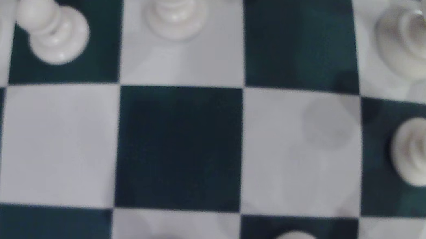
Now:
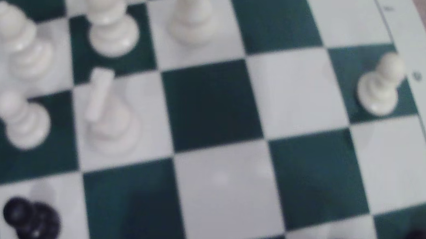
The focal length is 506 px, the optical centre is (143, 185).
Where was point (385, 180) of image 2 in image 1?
out of view
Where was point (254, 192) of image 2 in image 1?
out of view
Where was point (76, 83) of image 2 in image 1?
[366, 210]
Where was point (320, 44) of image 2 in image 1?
out of view
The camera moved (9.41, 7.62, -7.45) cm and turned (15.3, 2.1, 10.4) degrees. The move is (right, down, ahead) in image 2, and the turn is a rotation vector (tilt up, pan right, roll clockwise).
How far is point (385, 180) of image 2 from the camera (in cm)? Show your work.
Match in image 1: out of view, so can't triangulate
Estimated depth ≈ 18.1 cm
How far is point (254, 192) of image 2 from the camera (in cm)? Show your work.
Match in image 1: out of view, so can't triangulate
Estimated depth ≈ 18.7 cm
